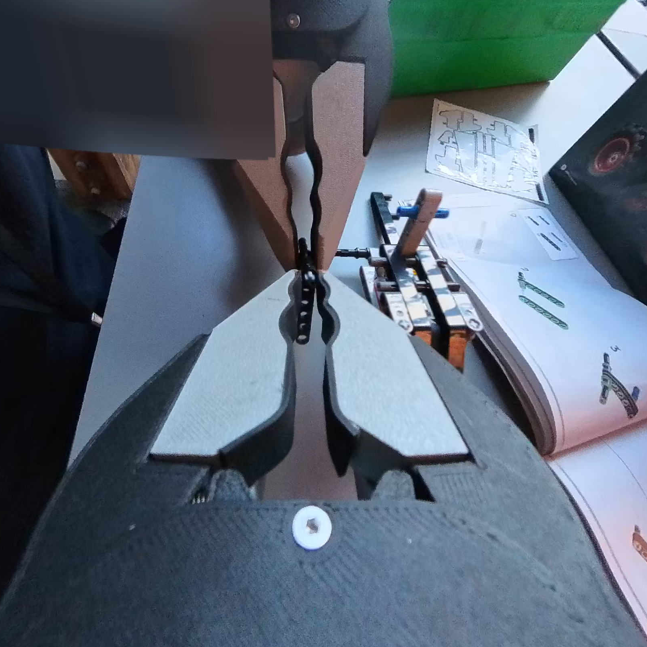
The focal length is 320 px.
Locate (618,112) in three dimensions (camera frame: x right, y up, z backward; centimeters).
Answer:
(22.6, 16.3, -24.8)

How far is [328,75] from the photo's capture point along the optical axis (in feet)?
0.46

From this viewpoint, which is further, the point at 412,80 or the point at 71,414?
the point at 412,80

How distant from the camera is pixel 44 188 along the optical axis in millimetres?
209

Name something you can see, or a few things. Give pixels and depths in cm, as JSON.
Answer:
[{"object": "green bin", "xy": [488, 23], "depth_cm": 27.6}, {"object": "sticker sheet", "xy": [484, 152], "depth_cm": 30.5}]

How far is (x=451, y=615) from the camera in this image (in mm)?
44

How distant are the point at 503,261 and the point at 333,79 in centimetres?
17.8

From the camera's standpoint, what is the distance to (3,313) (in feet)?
0.58

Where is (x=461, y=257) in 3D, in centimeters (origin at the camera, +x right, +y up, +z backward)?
(10.0, 4.9, -23.8)

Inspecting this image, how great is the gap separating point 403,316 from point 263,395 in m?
0.08

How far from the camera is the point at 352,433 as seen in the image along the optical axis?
0.07m

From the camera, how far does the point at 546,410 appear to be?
0.18 metres

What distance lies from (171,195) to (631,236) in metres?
0.34

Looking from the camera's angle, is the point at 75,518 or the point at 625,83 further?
the point at 625,83

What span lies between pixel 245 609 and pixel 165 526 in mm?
17

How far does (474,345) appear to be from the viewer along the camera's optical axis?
0.21 metres

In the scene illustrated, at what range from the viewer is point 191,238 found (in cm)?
20.9
